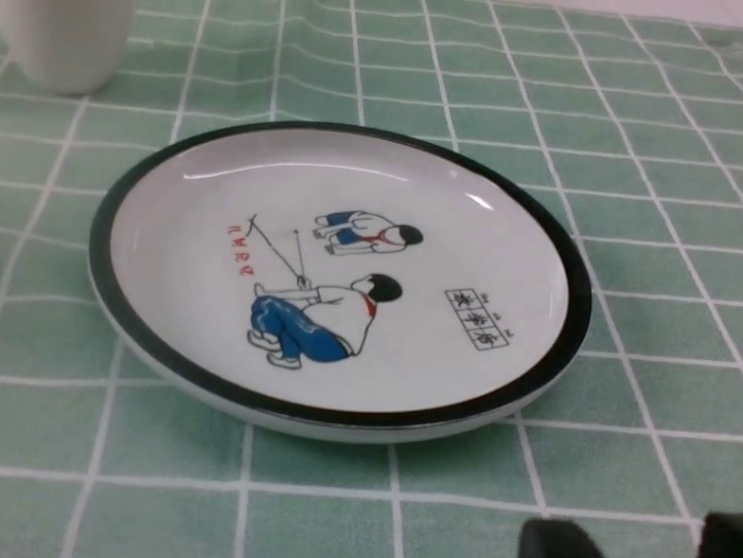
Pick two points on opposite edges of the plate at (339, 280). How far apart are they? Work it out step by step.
Real size ≈ 18.9 cm
Opposite edges: (89, 251), (589, 314)
Size in the image = √((589 − 89)² + (314 − 251)²) = 504 px
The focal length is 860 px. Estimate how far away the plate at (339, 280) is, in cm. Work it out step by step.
Distance from the camera = focal length × real size / size in the image = 860 × 18.9 / 504 = 32.2 cm
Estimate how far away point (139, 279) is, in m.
0.324
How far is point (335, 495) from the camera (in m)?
0.275
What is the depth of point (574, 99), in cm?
51.4
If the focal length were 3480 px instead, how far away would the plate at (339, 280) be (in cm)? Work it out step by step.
Distance from the camera = focal length × real size / size in the image = 3480 × 18.9 / 504 = 130.5 cm
